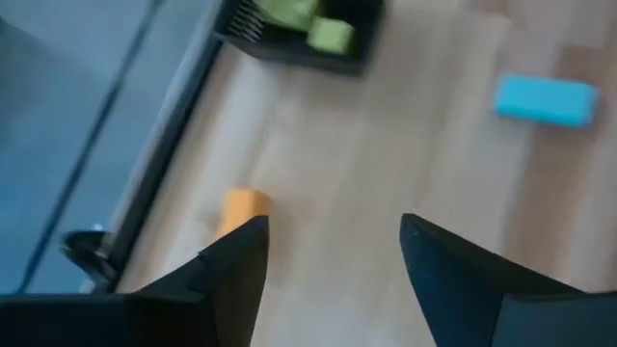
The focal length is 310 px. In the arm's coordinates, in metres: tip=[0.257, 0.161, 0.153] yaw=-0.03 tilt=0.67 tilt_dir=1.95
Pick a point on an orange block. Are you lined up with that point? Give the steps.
Orange block: at (241, 208)
Where the gripper would land if lowered vertically: (383, 247)
Error right in the picture ~ -0.119 m
Error up in the picture ~ 0.033 m
Picture right, in the arm's axes = (cos(yaw), sin(yaw)) = (cos(-0.03), sin(-0.03)) = (1.000, -0.030)
Picture up, in the arm's axes = (-sin(yaw), cos(yaw)) = (0.030, 1.000)
Move = error right * picture right + error up * picture up = -0.119 * (1.000, -0.030) + 0.033 * (0.030, 1.000) = (-0.118, 0.037) m
Target = tip + move = (0.257, 0.161) + (-0.118, 0.037) = (0.139, 0.198) m
Length of the move = sqrt((-0.118)**2 + 0.037**2) = 0.124 m
Lined up (within 0.02 m)? 0.124 >= 0.02, so no
